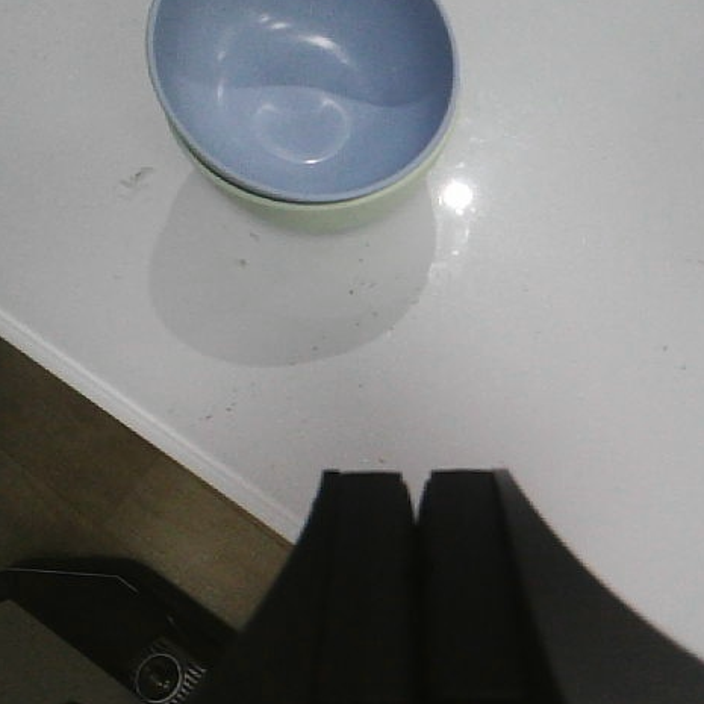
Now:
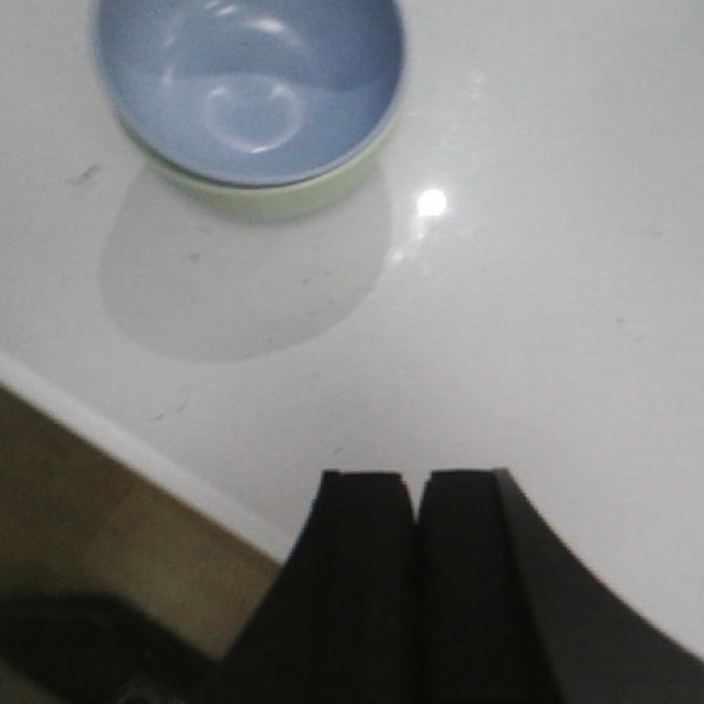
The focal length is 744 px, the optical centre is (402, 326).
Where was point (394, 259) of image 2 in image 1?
[438, 274]
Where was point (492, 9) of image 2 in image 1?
[541, 24]
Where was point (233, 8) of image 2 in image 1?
[284, 24]
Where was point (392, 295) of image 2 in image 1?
[432, 310]
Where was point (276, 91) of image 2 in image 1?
[325, 105]
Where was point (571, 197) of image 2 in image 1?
[610, 219]
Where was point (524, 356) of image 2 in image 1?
[557, 376]
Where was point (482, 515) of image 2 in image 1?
on the gripper
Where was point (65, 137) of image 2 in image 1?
[121, 140]
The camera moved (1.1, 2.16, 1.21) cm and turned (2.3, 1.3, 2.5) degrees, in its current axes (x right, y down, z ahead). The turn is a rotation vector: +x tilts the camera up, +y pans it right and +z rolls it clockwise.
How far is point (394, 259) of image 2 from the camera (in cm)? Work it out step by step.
Same point in image 1: (438, 274)
Lens distortion: small
With the camera's turn undone = (438, 274) rotated by (-2.3, -1.3, -2.5) degrees = (419, 303)
Shift in y = 303 - 259 = 44 px
Pixels from centre = 303 - 326 = -23 px
Depth = (focal length · move down - pixels from centre · move ahead) / shift = (744 · 2.16 - (-23) · 1.21) / 44 = (1607.04 - (-27.83)) / 44 = 1634.87 / 44 = 37.2 cm
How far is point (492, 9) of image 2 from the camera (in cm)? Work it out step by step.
Same point in image 1: (541, 24)
Lens distortion: small
With the camera's turn undone = (541, 24) rotated by (-2.3, -1.3, -2.5) degrees = (509, 54)
Shift in y = 54 - 9 = 45 px
Pixels from centre = 54 - 326 = -272 px
Depth = (focal length · move down - pixels from centre · move ahead) / shift = (744 · 2.16 - (-272) · 1.21) / 45 = (1607.04 - (-329.12)) / 45 = 1936.16 / 45 = 43.0 cm
